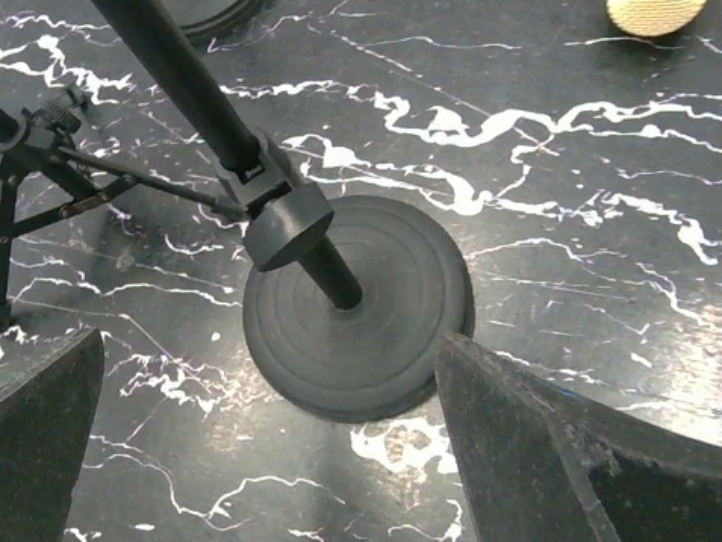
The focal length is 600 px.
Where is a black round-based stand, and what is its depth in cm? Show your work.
Position in the image: (386, 321)
Opposite edges: (275, 388), (448, 238)
Size in the image = sqrt((448 - 275)^2 + (388 - 238)^2) = 229 px
Real size ≈ 11.2 cm
Distance = focal length * real size / size in the image = 600 * 11.2 / 229 = 29.3 cm
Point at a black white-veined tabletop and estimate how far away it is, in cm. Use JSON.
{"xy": [591, 177], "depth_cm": 28.8}
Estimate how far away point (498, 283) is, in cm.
28.5
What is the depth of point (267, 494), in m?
0.285
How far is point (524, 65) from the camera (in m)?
0.322
